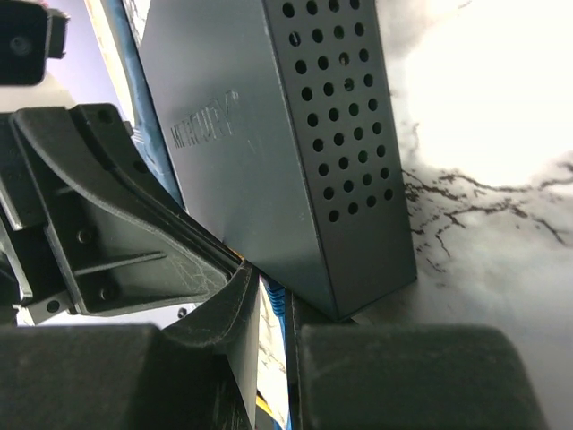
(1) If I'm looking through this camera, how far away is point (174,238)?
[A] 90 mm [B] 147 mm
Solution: [B]
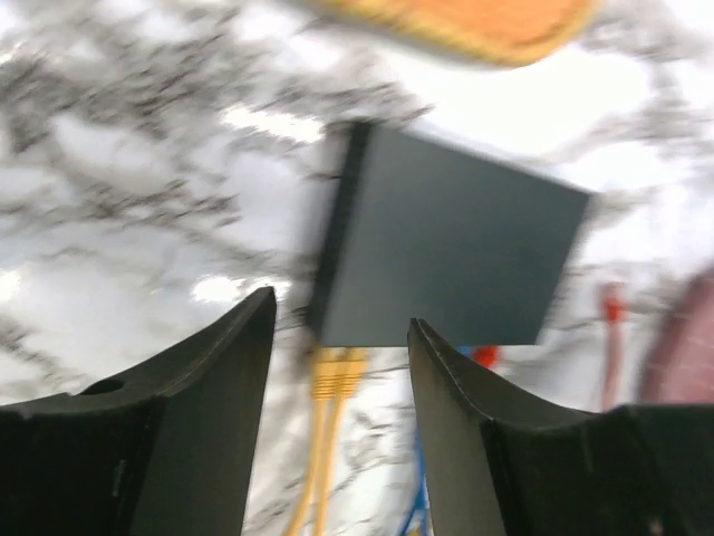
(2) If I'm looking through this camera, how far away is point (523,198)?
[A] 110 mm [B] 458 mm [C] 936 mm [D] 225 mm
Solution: [D]
